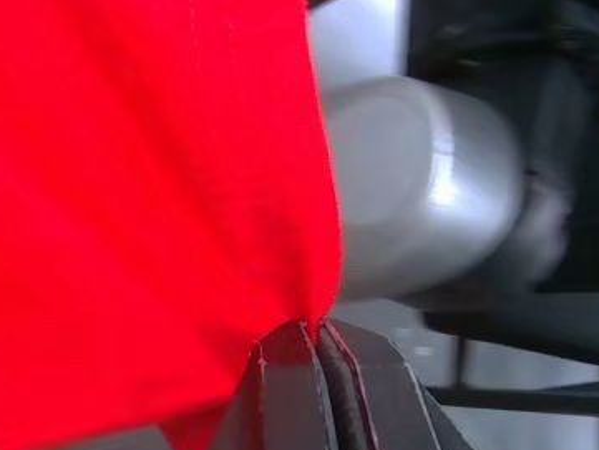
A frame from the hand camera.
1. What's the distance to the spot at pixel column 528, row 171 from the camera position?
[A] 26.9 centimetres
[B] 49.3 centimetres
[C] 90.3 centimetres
A
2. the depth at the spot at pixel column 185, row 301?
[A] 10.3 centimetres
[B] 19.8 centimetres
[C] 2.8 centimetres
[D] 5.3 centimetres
A
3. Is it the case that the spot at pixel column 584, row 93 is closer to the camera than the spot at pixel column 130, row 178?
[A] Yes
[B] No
B
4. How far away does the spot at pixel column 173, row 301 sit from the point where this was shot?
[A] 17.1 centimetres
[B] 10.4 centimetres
B
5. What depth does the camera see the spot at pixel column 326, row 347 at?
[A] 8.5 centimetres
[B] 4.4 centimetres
A
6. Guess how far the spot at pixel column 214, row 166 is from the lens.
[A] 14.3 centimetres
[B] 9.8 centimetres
B
